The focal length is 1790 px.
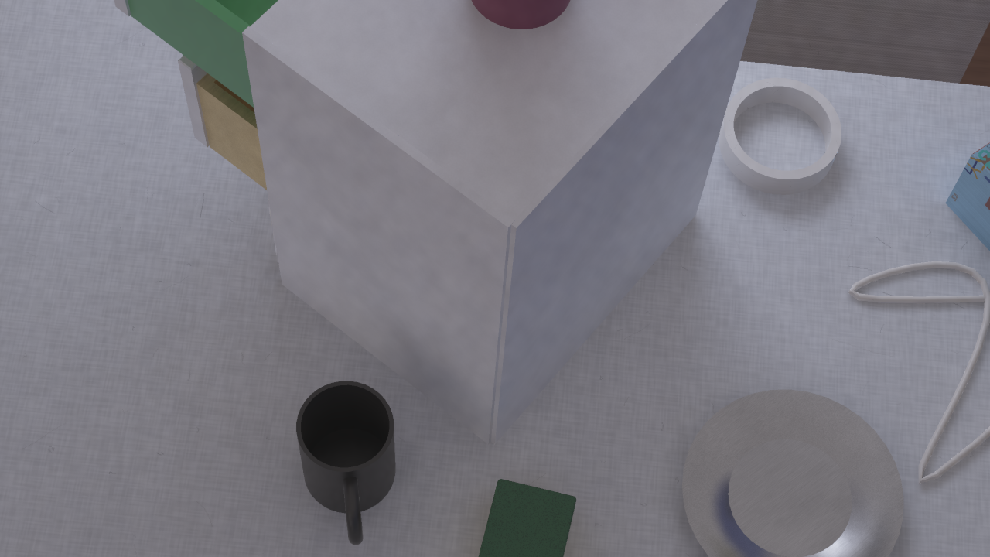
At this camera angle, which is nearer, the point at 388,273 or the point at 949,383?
the point at 388,273

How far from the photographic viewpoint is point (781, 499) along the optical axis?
1.265 meters

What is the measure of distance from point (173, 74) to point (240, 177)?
0.109 metres

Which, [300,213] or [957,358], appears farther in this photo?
[957,358]

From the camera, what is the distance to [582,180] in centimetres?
103.8

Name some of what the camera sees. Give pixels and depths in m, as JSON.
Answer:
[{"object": "mug", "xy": [347, 440], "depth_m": 1.273}]

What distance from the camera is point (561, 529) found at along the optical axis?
122.2 centimetres

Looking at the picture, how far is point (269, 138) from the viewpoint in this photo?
1128 millimetres

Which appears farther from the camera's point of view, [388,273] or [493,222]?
[388,273]

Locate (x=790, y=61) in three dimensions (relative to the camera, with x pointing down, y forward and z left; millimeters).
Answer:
(-243, 2007, -331)

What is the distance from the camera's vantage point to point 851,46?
1.969m

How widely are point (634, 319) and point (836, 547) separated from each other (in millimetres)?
221

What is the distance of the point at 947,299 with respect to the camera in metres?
1.339

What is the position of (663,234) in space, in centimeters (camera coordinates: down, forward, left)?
(-3.2, 131.4, -12.4)

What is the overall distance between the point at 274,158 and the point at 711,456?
37.8 cm

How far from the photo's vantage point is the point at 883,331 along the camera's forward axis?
4.366ft

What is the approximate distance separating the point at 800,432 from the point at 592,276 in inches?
8.05

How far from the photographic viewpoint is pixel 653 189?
1.201 metres
